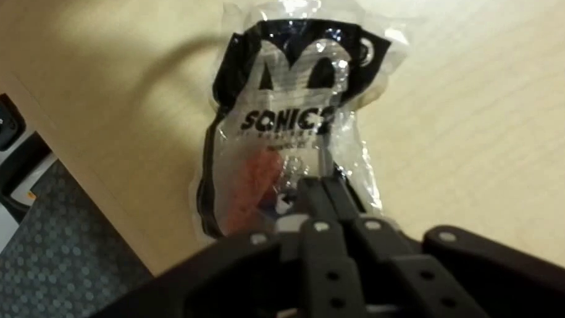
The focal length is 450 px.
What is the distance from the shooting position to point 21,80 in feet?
1.058

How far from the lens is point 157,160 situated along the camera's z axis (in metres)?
0.317

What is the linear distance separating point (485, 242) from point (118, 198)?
267mm

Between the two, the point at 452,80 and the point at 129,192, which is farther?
the point at 129,192

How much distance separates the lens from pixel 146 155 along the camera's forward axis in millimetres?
318

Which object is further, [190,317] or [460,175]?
[460,175]

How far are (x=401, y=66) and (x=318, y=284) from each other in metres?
0.216

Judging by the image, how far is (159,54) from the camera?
0.305 metres

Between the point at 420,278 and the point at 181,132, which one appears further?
the point at 181,132

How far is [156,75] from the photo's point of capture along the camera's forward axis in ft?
1.008

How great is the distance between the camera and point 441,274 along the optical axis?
0.334 ft

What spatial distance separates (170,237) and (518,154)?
0.233 m

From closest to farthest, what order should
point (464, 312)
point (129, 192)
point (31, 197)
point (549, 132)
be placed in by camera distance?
1. point (464, 312)
2. point (549, 132)
3. point (129, 192)
4. point (31, 197)

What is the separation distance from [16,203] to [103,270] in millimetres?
404

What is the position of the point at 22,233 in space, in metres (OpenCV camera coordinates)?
(-0.421, 0.121, 0.697)

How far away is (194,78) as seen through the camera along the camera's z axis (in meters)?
0.304

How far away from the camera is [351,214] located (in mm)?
141

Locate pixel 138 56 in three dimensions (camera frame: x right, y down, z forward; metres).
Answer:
(-0.100, -0.071, 0.307)

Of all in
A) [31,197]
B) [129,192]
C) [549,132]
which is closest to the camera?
[549,132]

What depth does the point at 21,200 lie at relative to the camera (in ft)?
3.030

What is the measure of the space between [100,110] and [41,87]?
0.051m

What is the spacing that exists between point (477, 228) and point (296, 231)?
203 millimetres

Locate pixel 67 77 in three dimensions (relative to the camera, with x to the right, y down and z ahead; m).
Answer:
(-0.156, -0.059, 0.317)
